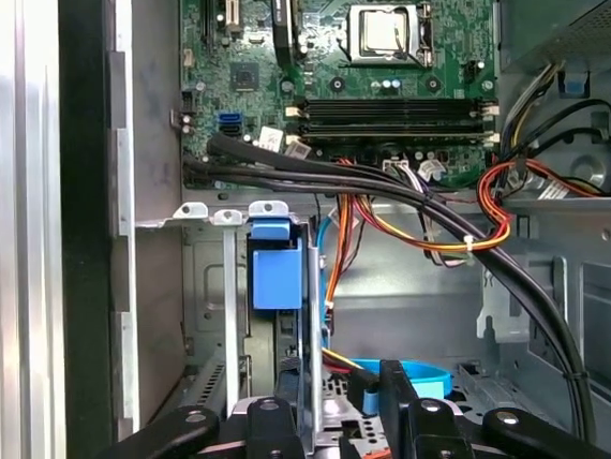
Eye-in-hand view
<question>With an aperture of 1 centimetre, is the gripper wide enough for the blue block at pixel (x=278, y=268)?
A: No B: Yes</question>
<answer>A</answer>
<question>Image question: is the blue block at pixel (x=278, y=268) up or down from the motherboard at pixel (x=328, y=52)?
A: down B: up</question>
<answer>A</answer>
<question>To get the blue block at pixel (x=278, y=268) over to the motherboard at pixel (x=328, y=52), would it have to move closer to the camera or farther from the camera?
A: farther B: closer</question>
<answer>A</answer>
